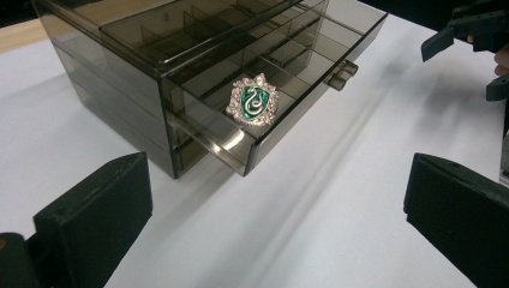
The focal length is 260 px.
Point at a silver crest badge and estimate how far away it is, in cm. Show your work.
Position in the image: (251, 108)
Edges: (232, 93), (277, 105)
Apparent span = √((277 - 232)² + (105 - 93)²) = 47 px
True span ≈ 3.1 cm
Distance = focal length × true span / apparent span = 260 × 3.1 / 47 = 17.1 cm
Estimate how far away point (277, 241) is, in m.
0.202
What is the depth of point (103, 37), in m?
0.159
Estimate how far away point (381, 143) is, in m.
0.285
